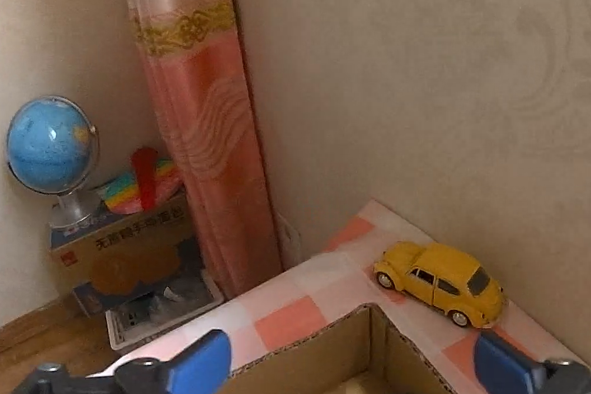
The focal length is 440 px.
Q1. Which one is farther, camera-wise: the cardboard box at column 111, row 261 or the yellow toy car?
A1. cardboard box

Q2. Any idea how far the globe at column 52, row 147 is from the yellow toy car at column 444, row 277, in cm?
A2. 78.5

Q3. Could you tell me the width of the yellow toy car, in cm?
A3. 4.9

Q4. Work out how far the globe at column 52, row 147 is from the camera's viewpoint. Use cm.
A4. 70.5

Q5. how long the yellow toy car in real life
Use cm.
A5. 11.1

